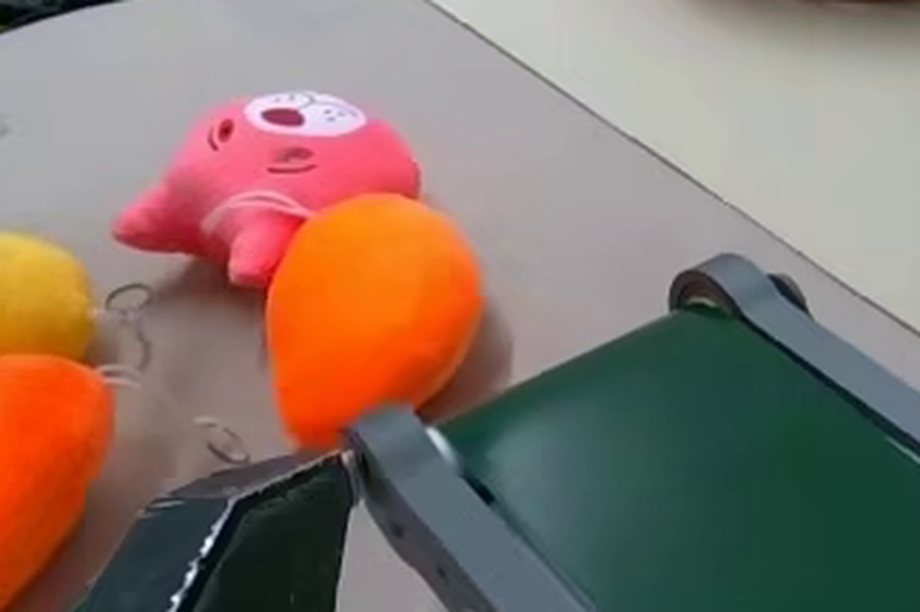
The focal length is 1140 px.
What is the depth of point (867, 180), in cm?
45.2
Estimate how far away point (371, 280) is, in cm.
34.3
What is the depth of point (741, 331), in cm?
29.3
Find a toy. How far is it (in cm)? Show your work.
Pixel: (269, 160)
Edges: (153, 250), (372, 118)
Size in pixels = sqrt((372 - 153)**2 + (250 - 118)**2) = 256 px
Real size ~ 9.2 cm
Distance = focal length * real size / size in pixels = 1140 * 9.2 / 256 = 41.0 cm
